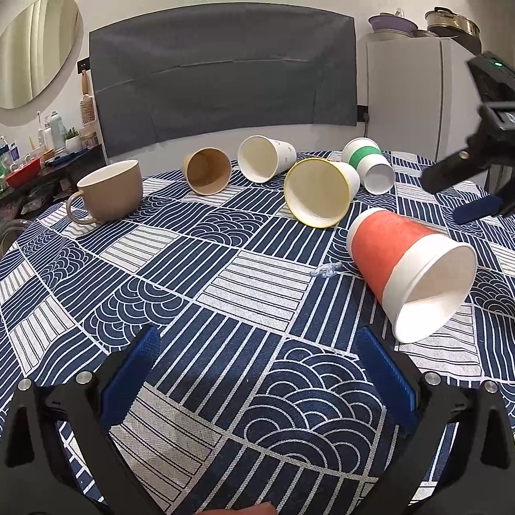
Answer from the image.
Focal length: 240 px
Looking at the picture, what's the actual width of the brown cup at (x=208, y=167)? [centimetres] Around 7.0 cm, I'd say.
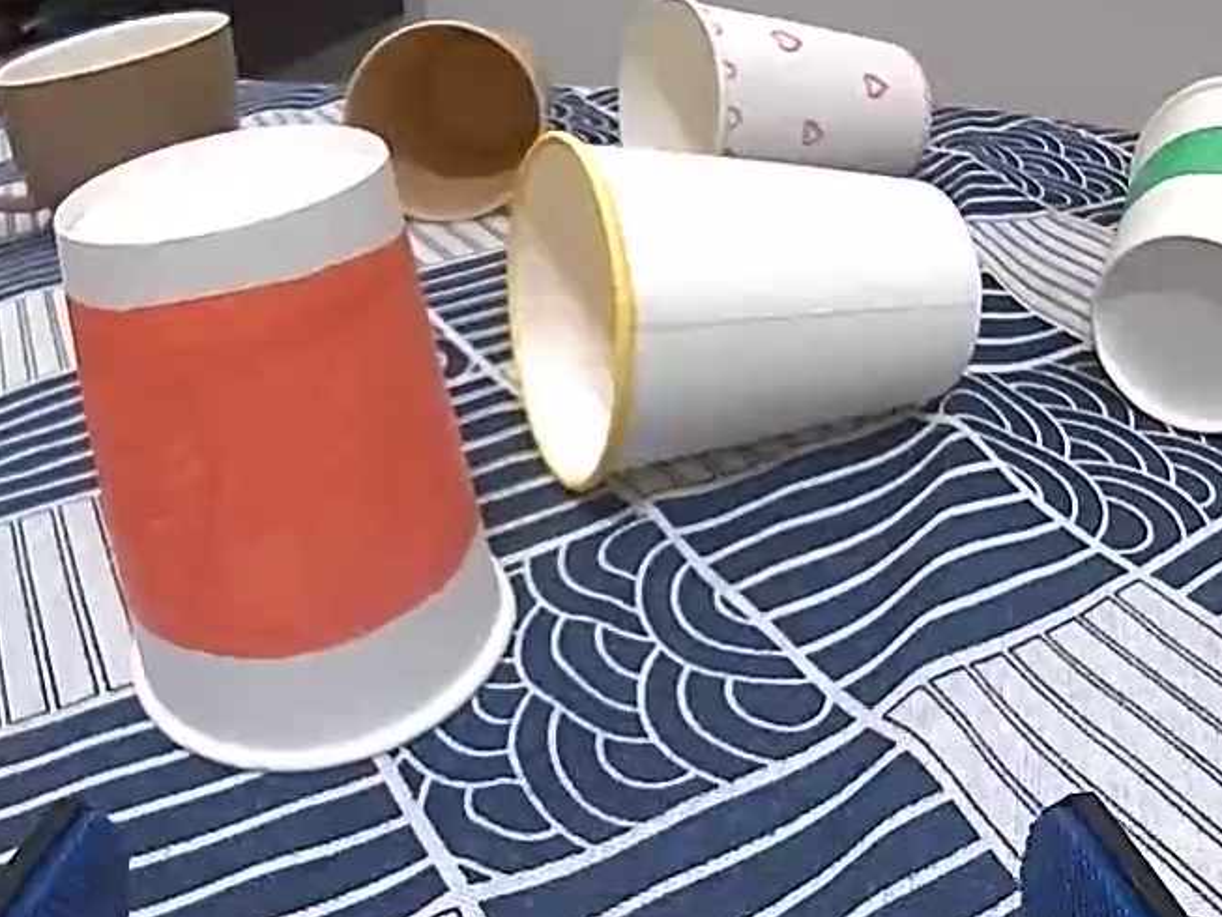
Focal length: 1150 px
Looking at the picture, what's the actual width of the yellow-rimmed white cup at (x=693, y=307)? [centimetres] Around 5.9 cm, I'd say.
